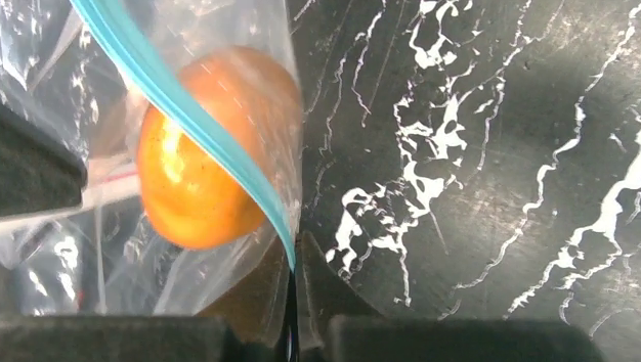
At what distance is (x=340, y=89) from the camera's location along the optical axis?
1.018 feet

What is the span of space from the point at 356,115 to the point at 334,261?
0.113m

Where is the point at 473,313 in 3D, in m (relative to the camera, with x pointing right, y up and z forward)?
(0.101, -0.088, 0.298)

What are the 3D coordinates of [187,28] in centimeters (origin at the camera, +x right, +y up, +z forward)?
(-11.7, 13.5, 38.6)

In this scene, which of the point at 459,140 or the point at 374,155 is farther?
the point at 374,155

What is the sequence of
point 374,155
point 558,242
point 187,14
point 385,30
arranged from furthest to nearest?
point 187,14 → point 374,155 → point 385,30 → point 558,242

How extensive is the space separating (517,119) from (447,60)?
0.175ft

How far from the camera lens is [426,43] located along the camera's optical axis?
27.6cm

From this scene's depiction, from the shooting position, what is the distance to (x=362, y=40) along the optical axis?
0.970ft

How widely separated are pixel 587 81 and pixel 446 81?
0.073 m

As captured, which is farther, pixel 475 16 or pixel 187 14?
pixel 187 14

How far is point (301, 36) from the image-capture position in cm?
31.6

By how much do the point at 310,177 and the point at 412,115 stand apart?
9.1 centimetres

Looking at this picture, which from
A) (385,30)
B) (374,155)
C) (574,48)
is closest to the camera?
(574,48)

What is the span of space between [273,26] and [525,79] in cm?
18.2

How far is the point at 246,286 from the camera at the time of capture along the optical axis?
9.4cm

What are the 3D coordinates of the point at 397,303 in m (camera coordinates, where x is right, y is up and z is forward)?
(0.055, -0.088, 0.323)

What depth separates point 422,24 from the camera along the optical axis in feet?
0.902

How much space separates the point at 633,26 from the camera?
0.228 metres

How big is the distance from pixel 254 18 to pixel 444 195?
0.663ft

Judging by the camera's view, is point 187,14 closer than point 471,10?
No

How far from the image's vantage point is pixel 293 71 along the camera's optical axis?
32.6 cm

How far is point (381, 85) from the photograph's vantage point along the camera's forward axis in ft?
0.970
